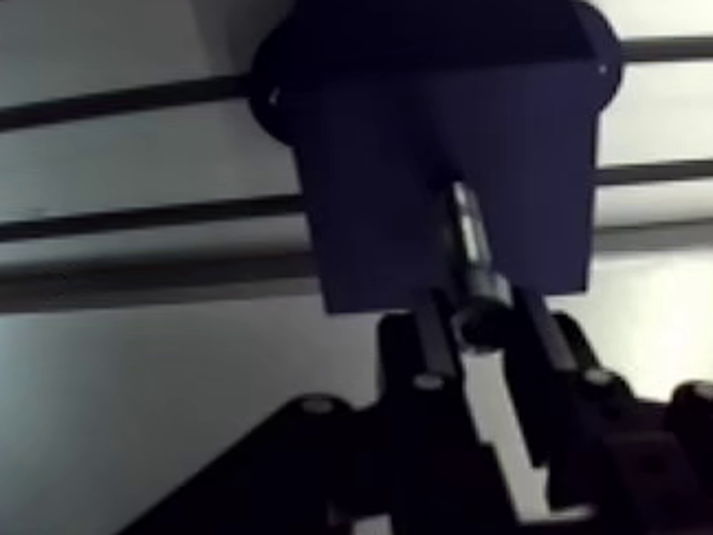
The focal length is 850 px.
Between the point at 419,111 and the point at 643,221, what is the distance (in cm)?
14.7

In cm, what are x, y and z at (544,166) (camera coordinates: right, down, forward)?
(4.6, -2.5, 20.4)

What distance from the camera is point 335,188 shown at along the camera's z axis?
0.686 ft

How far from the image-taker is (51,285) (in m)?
0.326

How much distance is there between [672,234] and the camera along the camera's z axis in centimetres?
30.6

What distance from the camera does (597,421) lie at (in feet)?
0.414

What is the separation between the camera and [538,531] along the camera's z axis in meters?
0.101

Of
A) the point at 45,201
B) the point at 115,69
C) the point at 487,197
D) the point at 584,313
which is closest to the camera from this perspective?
the point at 487,197

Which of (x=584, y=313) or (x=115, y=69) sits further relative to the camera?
(x=584, y=313)

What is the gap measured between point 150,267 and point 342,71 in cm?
15.8

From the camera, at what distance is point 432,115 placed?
0.642 ft

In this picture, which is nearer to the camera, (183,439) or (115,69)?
(115,69)

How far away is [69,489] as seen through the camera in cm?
42.0

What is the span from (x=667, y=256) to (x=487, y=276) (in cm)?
15.8

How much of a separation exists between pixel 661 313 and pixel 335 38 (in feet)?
0.627

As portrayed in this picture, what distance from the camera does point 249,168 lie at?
29.1 cm

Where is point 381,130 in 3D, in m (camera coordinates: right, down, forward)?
(0.006, -0.032, 0.198)

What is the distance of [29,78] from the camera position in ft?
0.870

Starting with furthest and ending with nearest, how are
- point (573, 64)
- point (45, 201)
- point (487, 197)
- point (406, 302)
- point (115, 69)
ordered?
point (45, 201) → point (115, 69) → point (406, 302) → point (487, 197) → point (573, 64)

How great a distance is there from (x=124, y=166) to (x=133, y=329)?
73 millimetres

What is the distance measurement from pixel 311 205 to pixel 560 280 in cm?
7.2

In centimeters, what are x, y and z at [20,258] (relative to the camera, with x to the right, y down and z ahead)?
(-13.5, -0.3, 32.2)

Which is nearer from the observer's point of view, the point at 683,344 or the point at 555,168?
the point at 555,168
